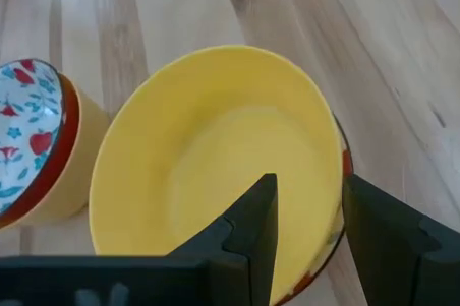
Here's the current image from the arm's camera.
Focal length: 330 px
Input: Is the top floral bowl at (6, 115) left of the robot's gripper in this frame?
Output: Yep.
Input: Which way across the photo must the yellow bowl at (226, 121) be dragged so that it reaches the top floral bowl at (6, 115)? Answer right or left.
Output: left
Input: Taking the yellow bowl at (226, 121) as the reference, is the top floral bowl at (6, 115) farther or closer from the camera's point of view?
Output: farther
